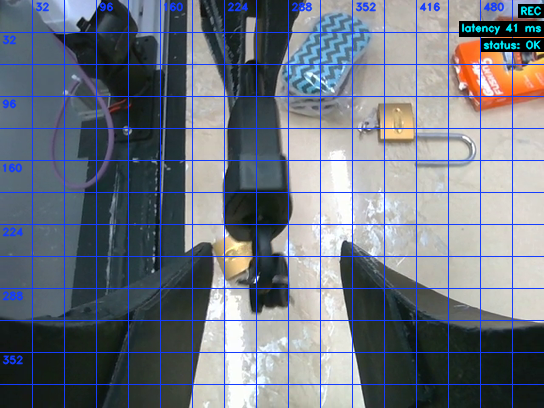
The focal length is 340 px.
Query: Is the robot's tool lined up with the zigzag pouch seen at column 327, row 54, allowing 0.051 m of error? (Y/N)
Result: N.
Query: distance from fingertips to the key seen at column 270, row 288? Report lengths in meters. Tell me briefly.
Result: My estimate: 0.020 m.
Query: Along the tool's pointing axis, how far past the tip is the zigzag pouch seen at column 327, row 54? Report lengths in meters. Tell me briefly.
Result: About 0.369 m along the axis.
